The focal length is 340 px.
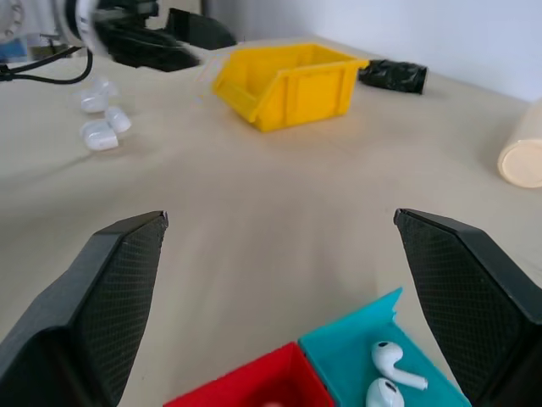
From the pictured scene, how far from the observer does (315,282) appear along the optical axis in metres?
0.254

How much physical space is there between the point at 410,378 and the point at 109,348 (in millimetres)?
176

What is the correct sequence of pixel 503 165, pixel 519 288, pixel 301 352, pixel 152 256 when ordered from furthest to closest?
pixel 503 165 > pixel 301 352 > pixel 152 256 > pixel 519 288

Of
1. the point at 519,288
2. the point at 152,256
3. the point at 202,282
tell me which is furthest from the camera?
the point at 202,282

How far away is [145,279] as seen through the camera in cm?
8.2

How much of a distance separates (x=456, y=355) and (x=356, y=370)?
0.138 meters

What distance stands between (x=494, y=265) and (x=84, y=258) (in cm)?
8.2

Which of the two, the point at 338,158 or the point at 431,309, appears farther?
the point at 338,158

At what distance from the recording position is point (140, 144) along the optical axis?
428mm

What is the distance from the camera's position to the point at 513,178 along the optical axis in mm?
360

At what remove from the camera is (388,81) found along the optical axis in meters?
0.591

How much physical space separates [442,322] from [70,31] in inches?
13.86

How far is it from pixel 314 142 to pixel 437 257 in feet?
1.273

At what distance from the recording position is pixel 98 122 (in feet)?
1.312

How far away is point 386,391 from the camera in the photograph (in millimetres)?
172

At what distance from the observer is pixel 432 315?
8.1 centimetres

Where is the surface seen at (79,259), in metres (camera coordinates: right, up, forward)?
(-0.038, -0.012, 0.067)

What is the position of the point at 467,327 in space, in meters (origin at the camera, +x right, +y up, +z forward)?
(0.042, -0.026, 0.068)

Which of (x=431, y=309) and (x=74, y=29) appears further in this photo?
(x=74, y=29)

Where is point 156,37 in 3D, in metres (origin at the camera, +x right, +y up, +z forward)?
(-0.096, 0.145, 0.293)

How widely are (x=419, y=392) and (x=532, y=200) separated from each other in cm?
27.6

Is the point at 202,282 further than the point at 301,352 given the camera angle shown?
Yes

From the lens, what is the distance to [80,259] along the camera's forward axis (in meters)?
0.067
